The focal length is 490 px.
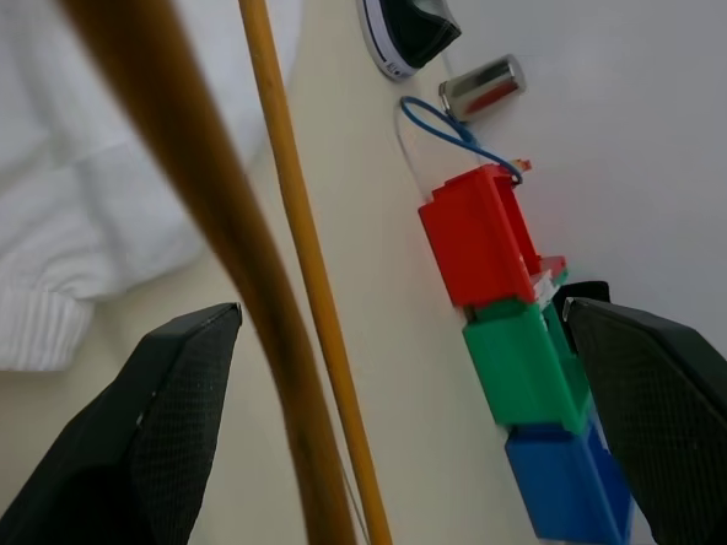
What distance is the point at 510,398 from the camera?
465 mm

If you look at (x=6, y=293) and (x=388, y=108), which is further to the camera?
(x=388, y=108)

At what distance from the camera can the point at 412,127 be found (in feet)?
1.629

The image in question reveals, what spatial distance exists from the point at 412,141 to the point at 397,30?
104 millimetres

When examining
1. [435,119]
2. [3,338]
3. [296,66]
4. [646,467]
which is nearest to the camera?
[646,467]

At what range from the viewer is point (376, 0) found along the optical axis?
0.450 meters

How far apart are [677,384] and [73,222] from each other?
0.588 feet

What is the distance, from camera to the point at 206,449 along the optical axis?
0.082 metres

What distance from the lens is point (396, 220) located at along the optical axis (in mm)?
426

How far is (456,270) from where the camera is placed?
45.9 cm

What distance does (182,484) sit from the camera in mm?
71

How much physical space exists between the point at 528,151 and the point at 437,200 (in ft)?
0.661

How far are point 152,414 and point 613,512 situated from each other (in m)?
0.512

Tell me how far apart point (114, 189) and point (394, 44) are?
344 millimetres

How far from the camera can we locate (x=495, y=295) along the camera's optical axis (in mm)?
445

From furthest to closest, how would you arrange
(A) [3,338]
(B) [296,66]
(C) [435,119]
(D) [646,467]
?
(C) [435,119] > (B) [296,66] > (A) [3,338] > (D) [646,467]

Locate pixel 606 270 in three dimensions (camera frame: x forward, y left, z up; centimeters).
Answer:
(56.7, -28.3, 0.2)

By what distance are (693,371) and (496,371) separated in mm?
415

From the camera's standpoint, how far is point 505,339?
45.0 centimetres

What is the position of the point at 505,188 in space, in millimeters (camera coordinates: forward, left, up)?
(518, -151, 90)

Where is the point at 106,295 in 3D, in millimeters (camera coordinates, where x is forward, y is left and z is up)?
(165, 88, -8)

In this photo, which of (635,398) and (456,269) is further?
(456,269)

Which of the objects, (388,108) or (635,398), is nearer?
(635,398)
